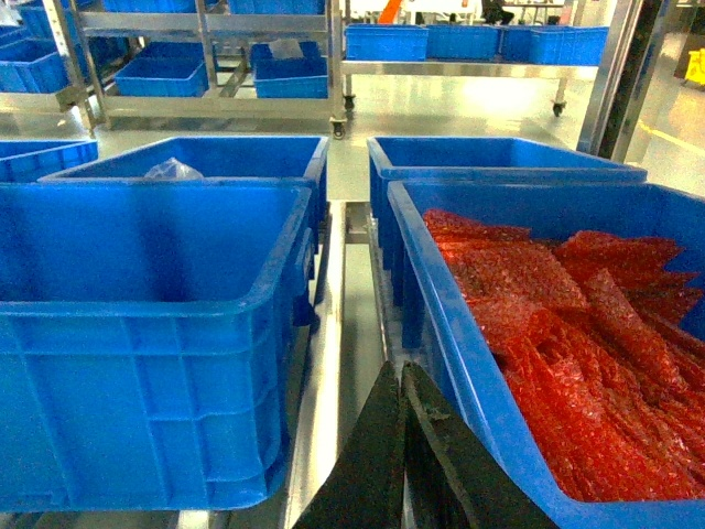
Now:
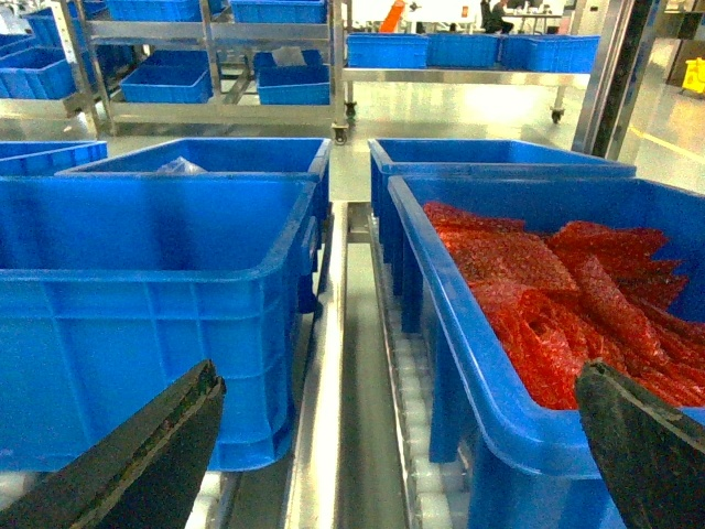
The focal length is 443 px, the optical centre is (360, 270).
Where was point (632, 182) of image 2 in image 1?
[644, 187]
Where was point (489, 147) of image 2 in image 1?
[491, 145]
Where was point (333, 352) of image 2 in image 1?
[330, 370]
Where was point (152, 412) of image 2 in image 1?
on the gripper
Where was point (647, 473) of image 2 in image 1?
on the gripper
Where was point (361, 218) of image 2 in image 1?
[360, 219]
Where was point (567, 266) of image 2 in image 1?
[576, 279]
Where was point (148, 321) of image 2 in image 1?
[125, 357]
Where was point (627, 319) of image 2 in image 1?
[642, 341]
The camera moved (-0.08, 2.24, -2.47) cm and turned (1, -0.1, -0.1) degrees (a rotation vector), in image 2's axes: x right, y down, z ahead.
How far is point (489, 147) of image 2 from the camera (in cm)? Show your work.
Same point in image 1: (491, 145)
Lens distortion: small
Corrected for the turn = (491, 145) rotated by (-1, 0.1, 0.1) degrees = (491, 153)
Shift in y = 153 - 147 = 6 px, too small to triangulate
Depth by eye ≈ 105.2 cm
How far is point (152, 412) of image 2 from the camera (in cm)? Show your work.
Same point in image 1: it moves with the camera, so can't triangulate
Depth by eye ≈ 7.8 cm
